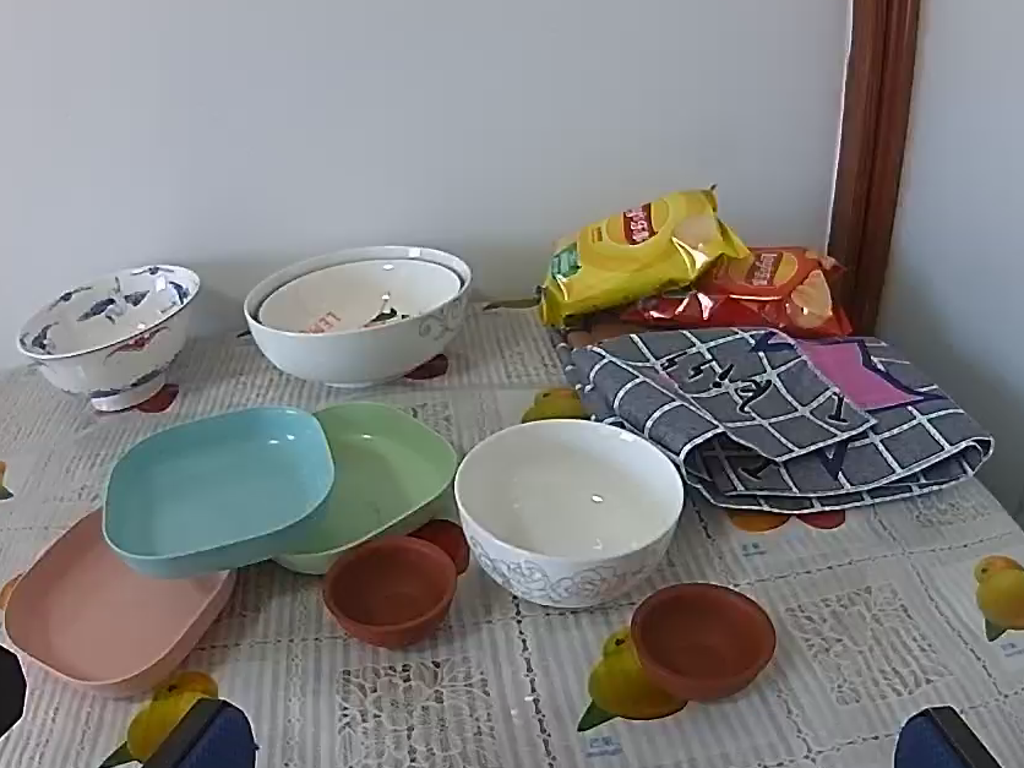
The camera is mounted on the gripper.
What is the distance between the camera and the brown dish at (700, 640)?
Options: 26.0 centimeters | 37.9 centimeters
37.9 centimeters
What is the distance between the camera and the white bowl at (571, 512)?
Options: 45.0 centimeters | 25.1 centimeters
45.0 centimeters
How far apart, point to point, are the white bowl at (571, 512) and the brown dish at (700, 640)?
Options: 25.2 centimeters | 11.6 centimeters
11.6 centimeters
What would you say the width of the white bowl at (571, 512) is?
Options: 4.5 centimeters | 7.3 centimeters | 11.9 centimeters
11.9 centimeters
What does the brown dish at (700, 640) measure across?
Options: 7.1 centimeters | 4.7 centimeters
7.1 centimeters
